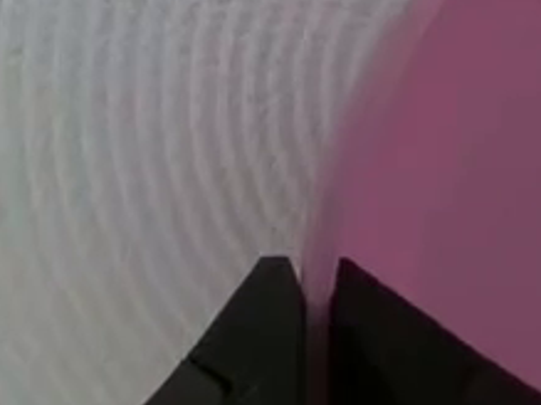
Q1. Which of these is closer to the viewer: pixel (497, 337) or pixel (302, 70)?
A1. pixel (497, 337)

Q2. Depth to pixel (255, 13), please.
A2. 160mm

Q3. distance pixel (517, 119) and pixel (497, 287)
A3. 26mm

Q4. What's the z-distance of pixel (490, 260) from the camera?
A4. 125mm

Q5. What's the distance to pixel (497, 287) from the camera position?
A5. 126mm

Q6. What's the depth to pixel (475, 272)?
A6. 125mm

